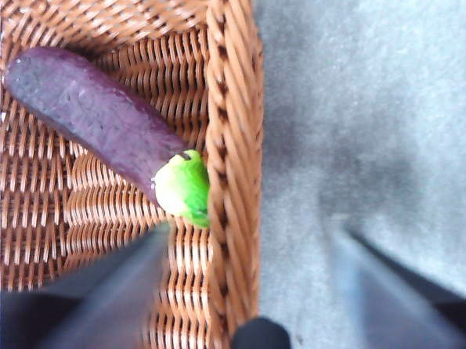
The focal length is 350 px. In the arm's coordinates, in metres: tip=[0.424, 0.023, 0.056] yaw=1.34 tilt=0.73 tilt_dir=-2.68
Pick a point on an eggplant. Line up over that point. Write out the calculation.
Eggplant: at (94, 122)
Going straight down, the gripper lands at: (256, 228)
Gap right in the picture ≈ -0.076 m
Gap up in the picture ≈ 0.047 m
Picture right, in the arm's axes = (cos(yaw), sin(yaw)) = (cos(1.34), sin(1.34)) = (0.229, 0.973)
Picture up, in the arm's axes = (-sin(yaw), cos(yaw)) = (-0.973, 0.229)
Move = gap right * picture right + gap up * picture up = -0.076 * (0.229, 0.973) + 0.047 * (-0.973, 0.229) = (-0.063, -0.063) m
New position = tip + move = (0.424, 0.023) + (-0.063, -0.063) = (0.361, -0.040) m
Length of the move = sqrt((-0.063)^2 + (-0.063)^2) = 0.089 m
Lined up already (within 0.02 m)? 0.089 >= 0.02, so no
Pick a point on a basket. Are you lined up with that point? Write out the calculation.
Basket: at (234, 130)
Going straight down, the gripper lands at: (256, 228)
Gap right in the picture ≈ 0.008 m (as if seen from straight overhead; perspective puts the point's pixel left of the landing spot)
Gap up in the picture ≈ 0.031 m
Picture right, in the arm's axes = (cos(yaw), sin(yaw)) = (cos(1.34), sin(1.34)) = (0.229, 0.973)
Picture up, in the arm's axes = (-sin(yaw), cos(yaw)) = (-0.973, 0.229)
Move = gap right * picture right + gap up * picture up = 0.008 * (0.229, 0.973) + 0.031 * (-0.973, 0.229) = (-0.028, 0.015) m
New position = tip + move = (0.424, 0.023) + (-0.028, 0.015) = (0.396, 0.038) m
Length of the move = sqrt((-0.028)^2 + 0.015^2) = 0.032 m
Lined up (within 0.02 m)? 0.032 >= 0.02, so no
